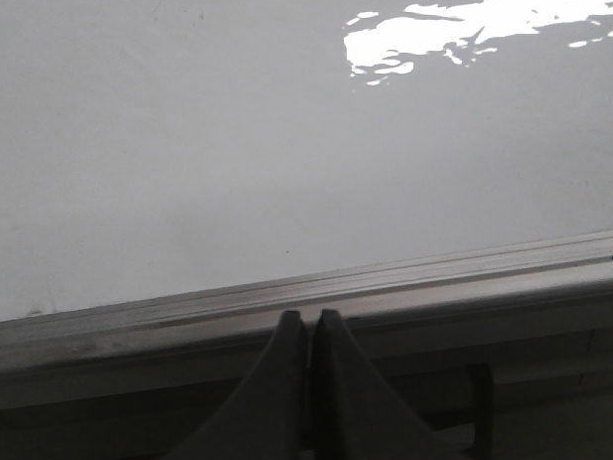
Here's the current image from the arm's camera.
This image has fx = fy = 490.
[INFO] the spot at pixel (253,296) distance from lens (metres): 0.19
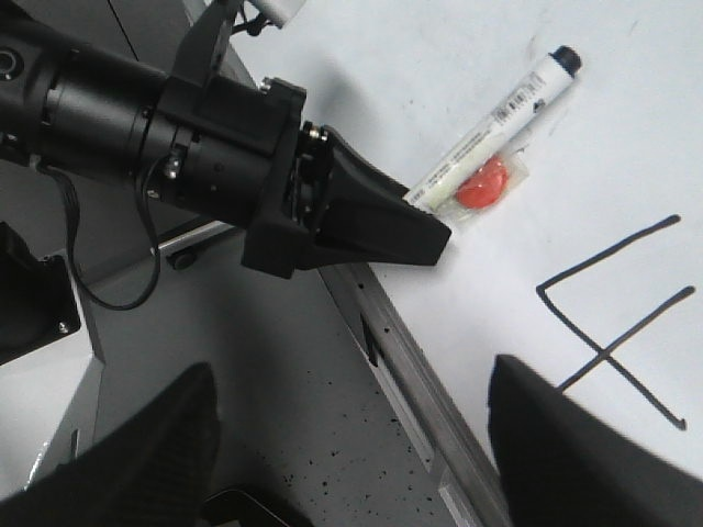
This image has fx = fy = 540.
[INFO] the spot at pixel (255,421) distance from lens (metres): 1.21
